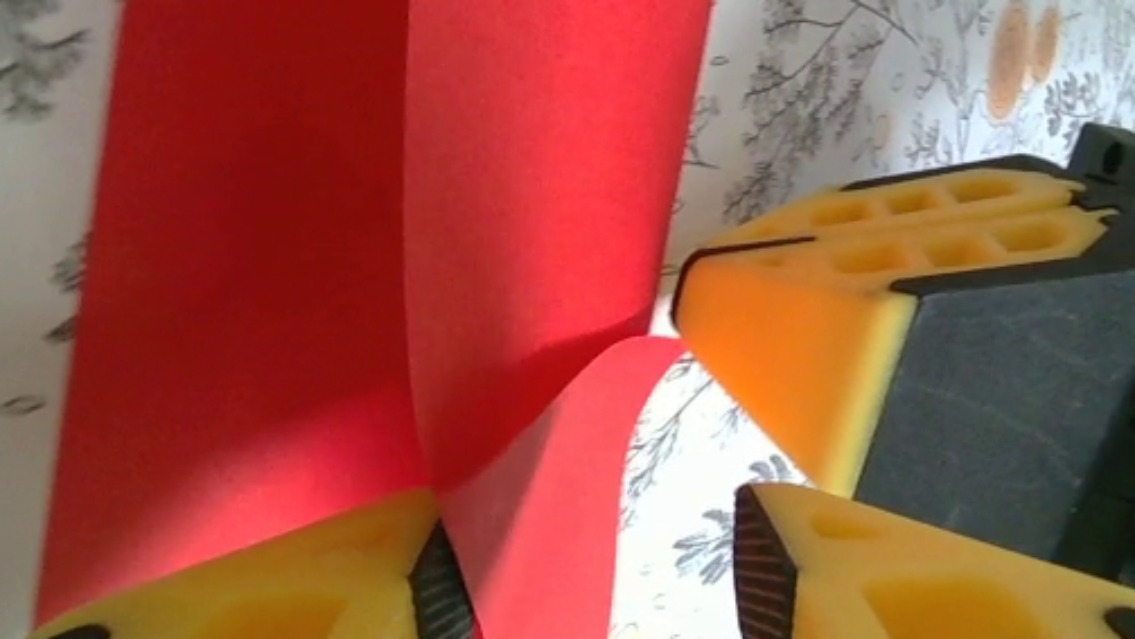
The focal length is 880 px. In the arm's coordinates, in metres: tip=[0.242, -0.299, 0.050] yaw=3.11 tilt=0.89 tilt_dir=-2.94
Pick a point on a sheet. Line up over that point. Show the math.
Sheet: pixel (425, 64)
Spot straight below the gripper: (452, 445)
Error right in the picture ~ 0.006 m (as if seen from straight overhead; perspective puts the point's pixel left of the landing spot)
Error up in the picture ~ 0.046 m
Picture right, in the arm's axes = (cos(yaw), sin(yaw)) = (cos(3.11), sin(3.11)) = (-1.000, 0.032)
Picture up, in the arm's axes = (-sin(yaw), cos(yaw)) = (-0.032, -1.000)
Move = error right * picture right + error up * picture up = 0.006 * (-1.000, 0.032) + 0.046 * (-0.032, -1.000) = (-0.007, -0.046) m
New position = tip + move = (0.242, -0.299) + (-0.007, -0.046) = (0.235, -0.345) m
Distance to move = sqrt((-0.007)**2 + (-0.046)**2) = 0.047 m
Lined up to begin with (within 0.02 m)? 0.047 >= 0.02, so no
